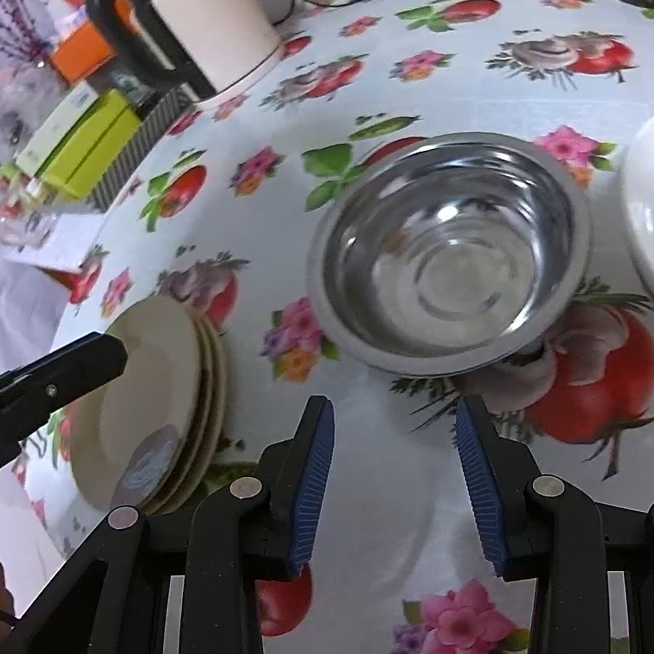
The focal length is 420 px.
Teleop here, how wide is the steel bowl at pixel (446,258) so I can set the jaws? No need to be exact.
Roughly 13 cm
